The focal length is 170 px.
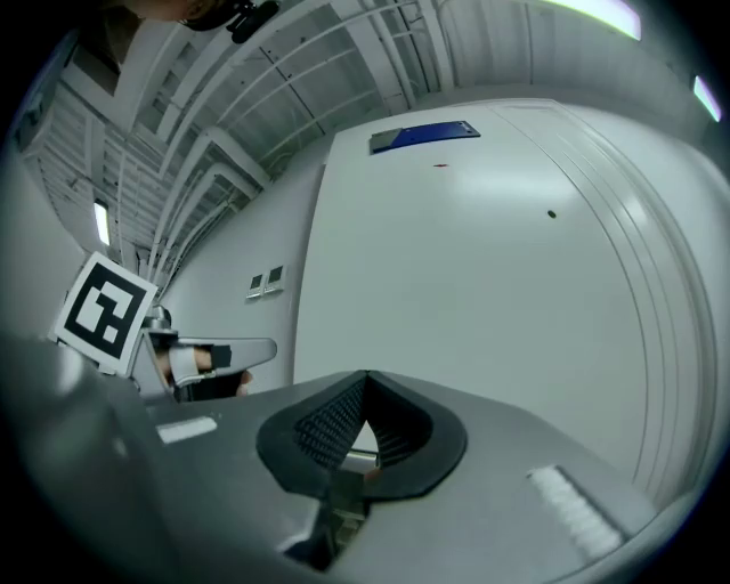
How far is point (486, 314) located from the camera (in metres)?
0.18

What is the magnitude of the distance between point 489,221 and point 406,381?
247 mm

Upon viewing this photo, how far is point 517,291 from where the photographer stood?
0.563 feet

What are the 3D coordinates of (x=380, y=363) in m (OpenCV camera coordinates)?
(0.012, 0.089, 0.194)

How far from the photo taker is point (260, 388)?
0.36 m

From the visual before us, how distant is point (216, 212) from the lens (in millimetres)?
915

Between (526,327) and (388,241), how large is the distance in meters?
0.21

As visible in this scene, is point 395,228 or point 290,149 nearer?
point 395,228

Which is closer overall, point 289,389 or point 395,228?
point 289,389

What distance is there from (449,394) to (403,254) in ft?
0.63

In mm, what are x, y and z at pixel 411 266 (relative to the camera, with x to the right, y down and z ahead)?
(55, -30, 226)

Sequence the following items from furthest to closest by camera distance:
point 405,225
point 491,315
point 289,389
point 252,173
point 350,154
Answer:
point 252,173, point 350,154, point 405,225, point 491,315, point 289,389

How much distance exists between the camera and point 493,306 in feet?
0.58

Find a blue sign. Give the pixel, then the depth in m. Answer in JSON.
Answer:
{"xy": [426, 135], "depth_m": 0.323}

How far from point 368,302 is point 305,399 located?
166 mm

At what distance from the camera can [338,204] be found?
31.6cm

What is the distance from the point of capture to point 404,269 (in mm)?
227

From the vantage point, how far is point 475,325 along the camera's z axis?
0.579 ft
